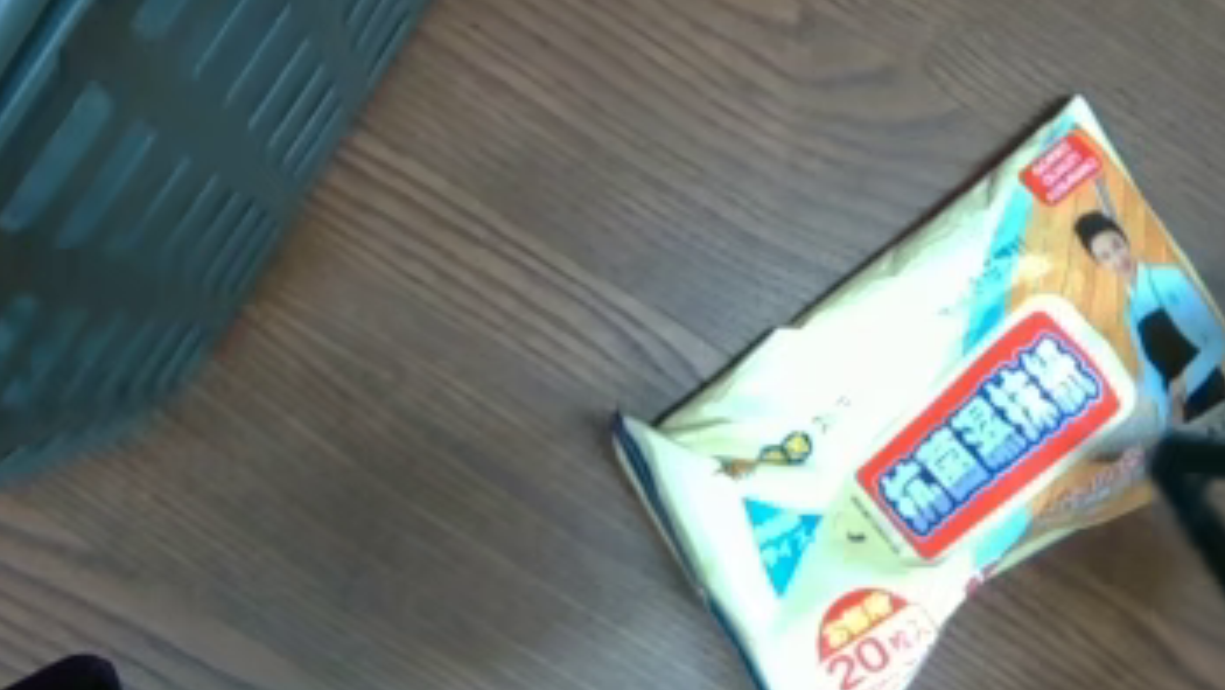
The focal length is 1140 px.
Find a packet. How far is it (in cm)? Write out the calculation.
Location: (925, 429)
Edge pixels: (710, 611), (1191, 278)
Size in the image = √((1191 − 710)² + (611 − 278)²) = 585 px
Real size ≈ 19.7 cm
Distance = focal length × real size / size in the image = 1140 × 19.7 / 585 = 38.4 cm
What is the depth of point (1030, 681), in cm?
39.9
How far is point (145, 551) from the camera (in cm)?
36.8
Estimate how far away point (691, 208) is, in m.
0.40
